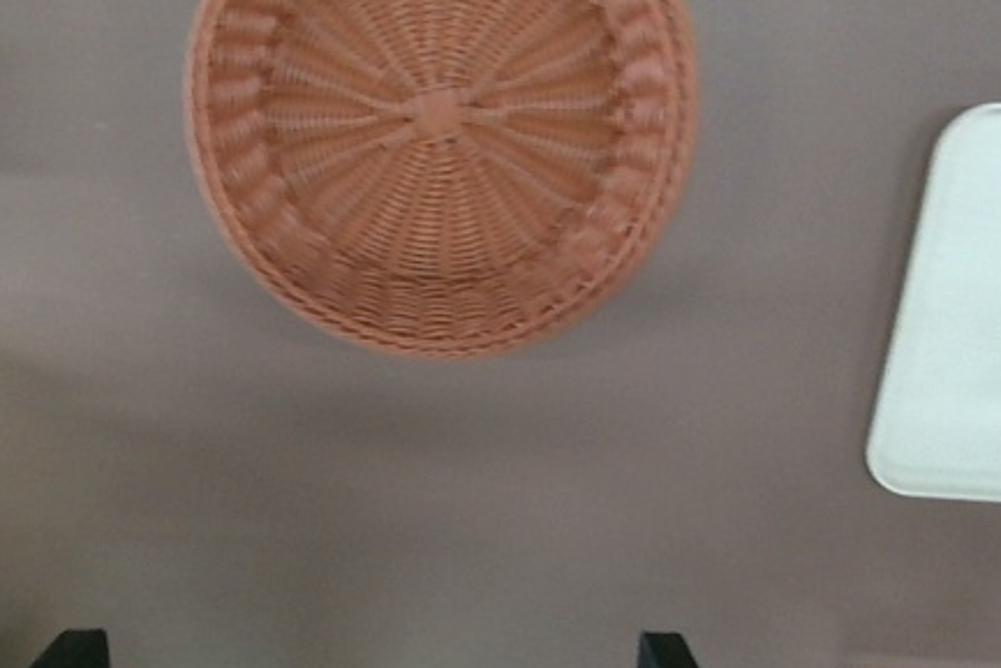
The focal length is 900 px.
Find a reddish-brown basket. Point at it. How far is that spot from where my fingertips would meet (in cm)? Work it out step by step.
Where the fingertips would meet: pixel (381, 646), depth ≈ 16.3 cm
Reddish-brown basket: pixel (445, 82), depth ≈ 54.9 cm
Forward = object depth - fingertip depth = 54.9 - 16.3 = 38.6 cm
Right of the fingertips ≈ 1.0 cm
Down from the fingertips ≈ -22.2 cm
Straight-line distance = √(forward² + right² + down²) = √(38.6² + 1.0² + (-22.2)²) = 44.5 cm
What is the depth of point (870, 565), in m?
0.655
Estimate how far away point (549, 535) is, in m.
0.656
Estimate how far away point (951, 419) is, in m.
0.616
